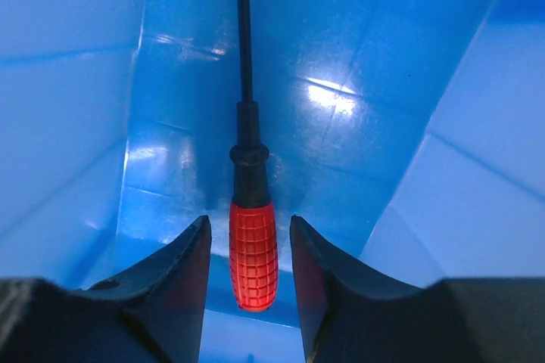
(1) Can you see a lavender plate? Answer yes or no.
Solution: No
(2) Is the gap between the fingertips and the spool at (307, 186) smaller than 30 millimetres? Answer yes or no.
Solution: The camera can't see the spool from here.
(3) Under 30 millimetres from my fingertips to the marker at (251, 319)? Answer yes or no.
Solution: The camera can't see the marker from here.
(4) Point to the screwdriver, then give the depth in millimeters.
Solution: (251, 253), 141 millimetres
